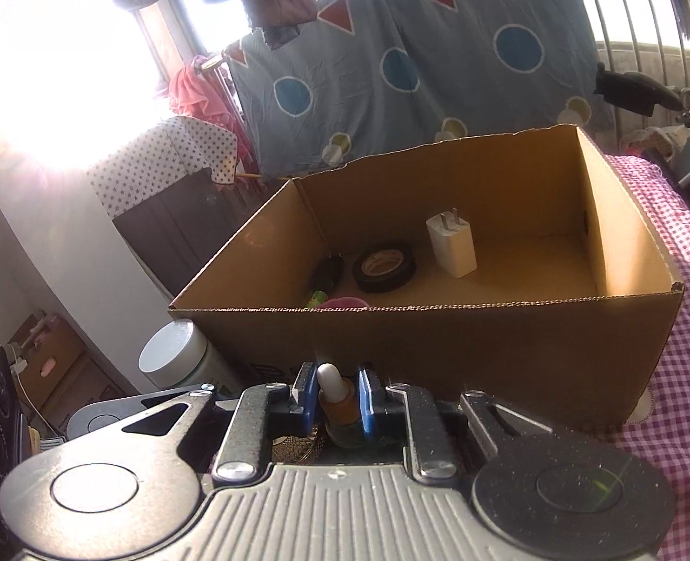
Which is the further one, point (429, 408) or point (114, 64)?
point (114, 64)

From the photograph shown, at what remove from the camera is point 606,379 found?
11.9cm

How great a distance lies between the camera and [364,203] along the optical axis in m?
0.344

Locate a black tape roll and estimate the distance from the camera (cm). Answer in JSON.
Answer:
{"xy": [385, 268], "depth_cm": 34.2}

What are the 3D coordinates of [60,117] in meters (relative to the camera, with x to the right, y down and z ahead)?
(-1.317, -0.770, 1.073)

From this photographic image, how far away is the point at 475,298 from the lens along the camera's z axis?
0.892ft

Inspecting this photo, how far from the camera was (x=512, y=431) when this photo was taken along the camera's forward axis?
7.0cm

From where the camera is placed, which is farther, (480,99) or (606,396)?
(480,99)

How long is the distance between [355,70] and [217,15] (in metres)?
1.011

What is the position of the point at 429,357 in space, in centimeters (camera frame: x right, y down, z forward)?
(3.7, 3.4, 14.8)

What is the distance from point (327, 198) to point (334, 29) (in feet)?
4.118

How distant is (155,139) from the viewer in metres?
0.977

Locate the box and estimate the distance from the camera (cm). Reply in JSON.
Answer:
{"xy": [434, 342], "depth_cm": 14.1}

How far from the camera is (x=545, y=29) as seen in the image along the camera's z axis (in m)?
0.876

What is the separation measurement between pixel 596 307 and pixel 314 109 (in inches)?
61.62

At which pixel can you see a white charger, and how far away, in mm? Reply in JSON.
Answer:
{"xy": [452, 247], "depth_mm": 279}

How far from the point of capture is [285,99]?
56.95 inches

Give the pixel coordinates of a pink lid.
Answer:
(343, 301)

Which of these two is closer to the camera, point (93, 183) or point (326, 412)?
point (326, 412)

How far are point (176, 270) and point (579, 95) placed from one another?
1639mm

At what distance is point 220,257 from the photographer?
26.4cm
